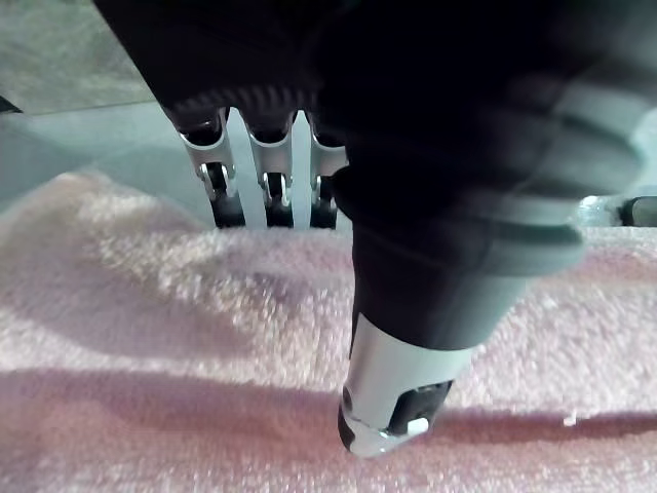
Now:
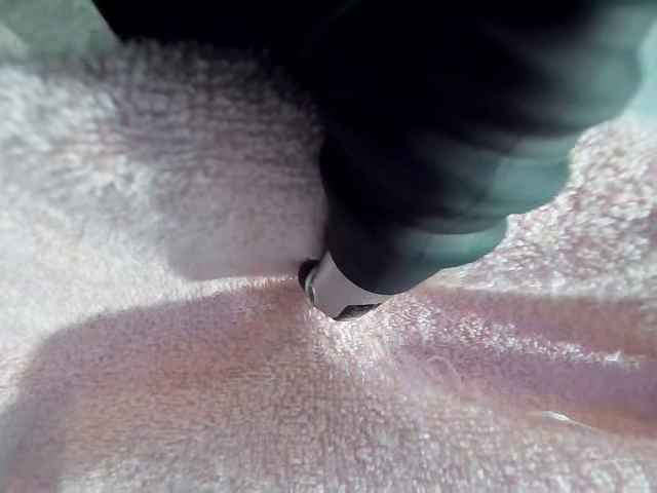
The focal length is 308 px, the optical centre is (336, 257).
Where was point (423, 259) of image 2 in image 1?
moved
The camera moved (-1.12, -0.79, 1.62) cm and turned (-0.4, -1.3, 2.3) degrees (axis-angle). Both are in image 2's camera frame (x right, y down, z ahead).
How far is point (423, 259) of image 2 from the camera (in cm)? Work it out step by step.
Match in image 1: it moved, so can't triangulate
Estimated depth ≈ 7.0 cm
